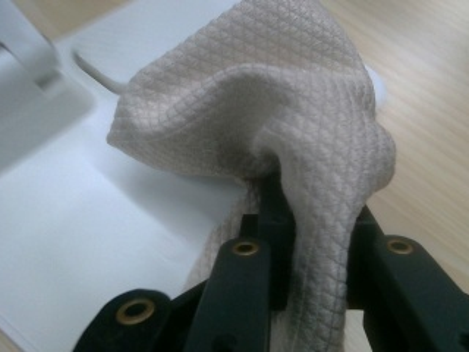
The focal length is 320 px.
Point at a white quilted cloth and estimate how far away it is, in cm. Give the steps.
Location: (251, 104)
Edge pixels: (195, 33), (345, 287)
Apparent span = √((345 - 195)² + (287 - 33)²) = 295 px
Actual span ≈ 7.2 cm
Distance from the camera = focal length × actual span / apparent span = 320 × 7.2 / 295 = 7.8 cm
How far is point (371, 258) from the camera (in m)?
0.069
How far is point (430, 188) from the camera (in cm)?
15.1
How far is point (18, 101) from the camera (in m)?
0.103
